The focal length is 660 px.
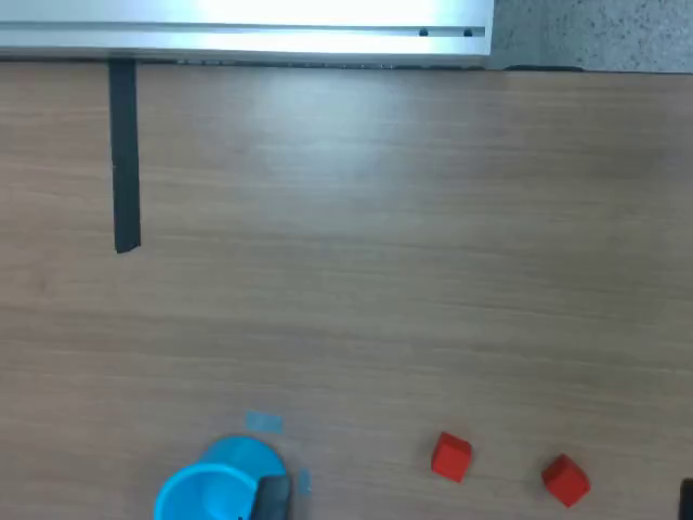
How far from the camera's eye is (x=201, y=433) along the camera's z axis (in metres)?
0.587

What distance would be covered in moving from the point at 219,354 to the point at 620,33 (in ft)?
3.567

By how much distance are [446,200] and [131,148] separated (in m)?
0.263

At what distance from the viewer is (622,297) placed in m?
0.515

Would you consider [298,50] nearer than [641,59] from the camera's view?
Yes

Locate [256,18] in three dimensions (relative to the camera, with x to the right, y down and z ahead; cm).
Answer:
(-6.2, -16.8, 46.2)

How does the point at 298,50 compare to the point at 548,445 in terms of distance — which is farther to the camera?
the point at 548,445

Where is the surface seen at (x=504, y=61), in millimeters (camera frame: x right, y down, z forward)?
(314, -398, 1322)

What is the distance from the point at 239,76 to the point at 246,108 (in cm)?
2.5

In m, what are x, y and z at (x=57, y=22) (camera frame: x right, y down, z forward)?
(-0.209, -0.175, 0.488)

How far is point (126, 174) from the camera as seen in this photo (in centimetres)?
55.7

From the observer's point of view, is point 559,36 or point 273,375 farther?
point 559,36

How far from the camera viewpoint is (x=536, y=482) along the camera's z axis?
549mm

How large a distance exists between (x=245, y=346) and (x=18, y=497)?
27.2cm

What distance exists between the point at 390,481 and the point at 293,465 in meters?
0.085

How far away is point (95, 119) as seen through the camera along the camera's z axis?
55.3 cm

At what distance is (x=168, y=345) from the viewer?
1.896ft

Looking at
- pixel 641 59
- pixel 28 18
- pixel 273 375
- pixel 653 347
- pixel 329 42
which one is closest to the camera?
pixel 329 42

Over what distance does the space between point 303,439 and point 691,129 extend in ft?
1.283

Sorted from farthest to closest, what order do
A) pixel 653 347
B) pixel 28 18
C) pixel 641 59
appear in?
pixel 641 59
pixel 653 347
pixel 28 18

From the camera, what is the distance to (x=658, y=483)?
53.5 cm

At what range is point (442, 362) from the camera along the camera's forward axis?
0.544m

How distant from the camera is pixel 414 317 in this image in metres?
0.542
